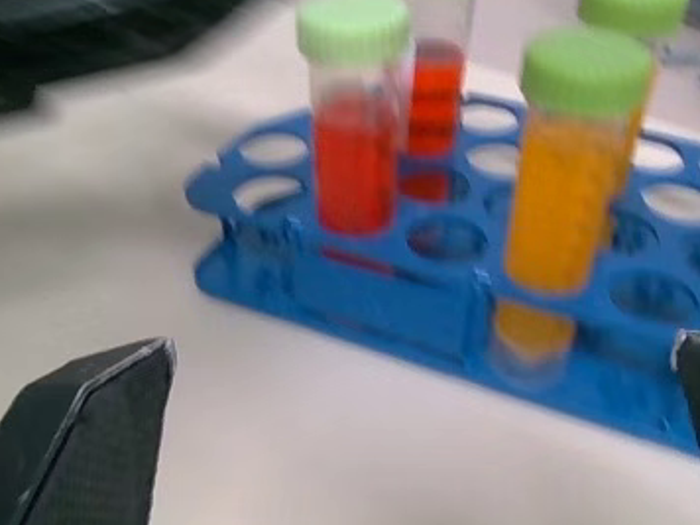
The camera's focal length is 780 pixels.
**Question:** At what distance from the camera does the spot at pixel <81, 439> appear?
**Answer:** 7.0 centimetres

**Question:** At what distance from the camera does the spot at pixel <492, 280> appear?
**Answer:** 25.4 centimetres

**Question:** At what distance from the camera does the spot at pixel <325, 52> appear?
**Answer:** 23.3 centimetres

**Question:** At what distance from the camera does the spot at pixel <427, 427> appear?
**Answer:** 25.6 centimetres

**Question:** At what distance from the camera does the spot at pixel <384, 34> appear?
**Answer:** 23.1 centimetres

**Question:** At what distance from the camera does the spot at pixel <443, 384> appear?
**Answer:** 27.4 centimetres

